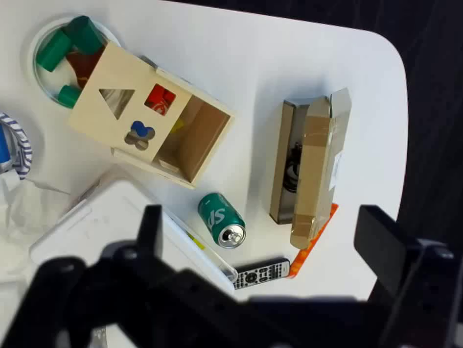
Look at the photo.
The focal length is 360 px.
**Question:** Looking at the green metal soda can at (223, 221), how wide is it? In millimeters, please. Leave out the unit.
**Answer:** 62

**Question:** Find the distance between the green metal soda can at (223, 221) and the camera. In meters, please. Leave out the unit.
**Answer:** 0.654

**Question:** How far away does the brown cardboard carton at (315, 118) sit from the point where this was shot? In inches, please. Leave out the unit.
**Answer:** 24.4

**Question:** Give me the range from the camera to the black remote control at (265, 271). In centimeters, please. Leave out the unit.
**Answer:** 85.8

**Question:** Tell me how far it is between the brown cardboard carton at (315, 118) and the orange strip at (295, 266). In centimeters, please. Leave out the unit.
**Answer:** 42.8

